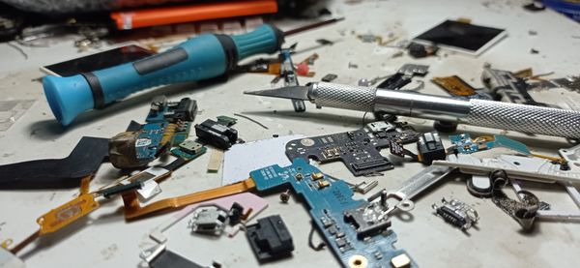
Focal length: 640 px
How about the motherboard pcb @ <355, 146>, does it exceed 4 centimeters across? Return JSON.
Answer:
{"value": false}
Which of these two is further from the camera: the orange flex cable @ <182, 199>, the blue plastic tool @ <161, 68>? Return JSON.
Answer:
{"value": "blue plastic tool"}
